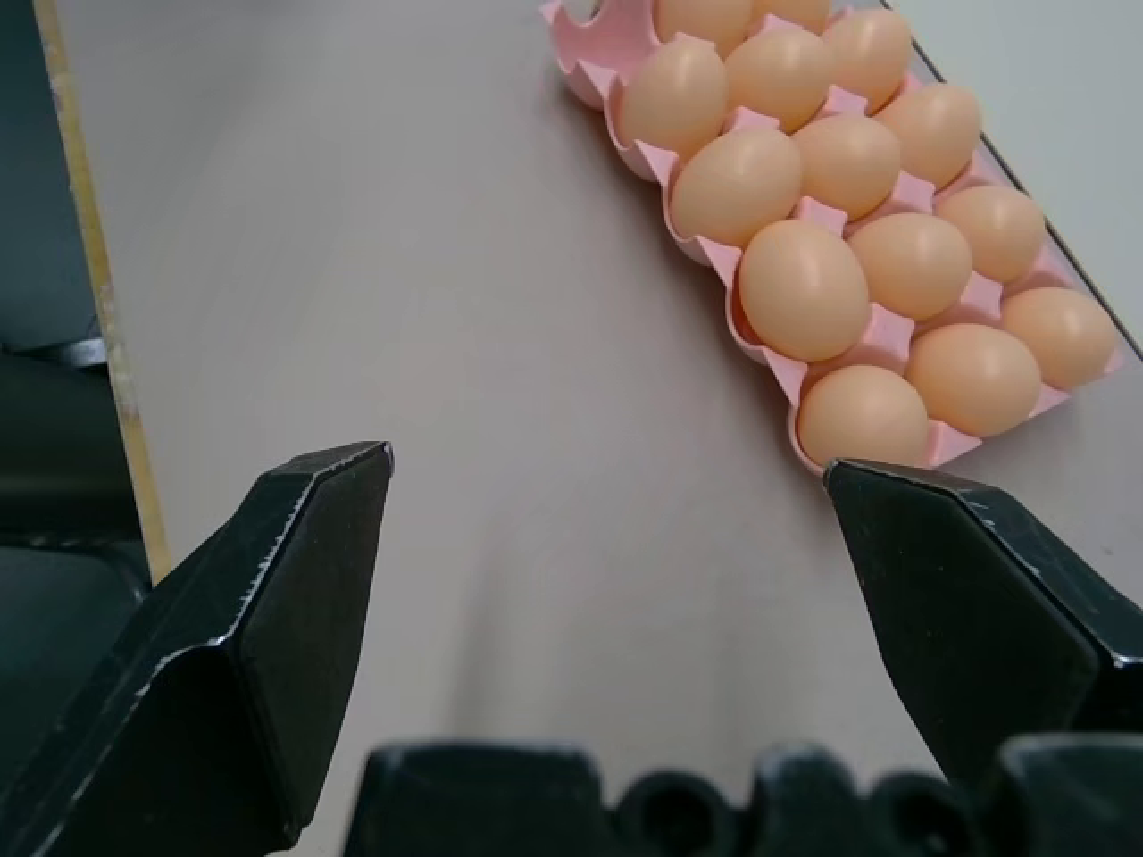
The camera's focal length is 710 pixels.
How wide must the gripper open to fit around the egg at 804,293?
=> About 3.9 cm.
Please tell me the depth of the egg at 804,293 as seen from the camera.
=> About 22.3 cm.
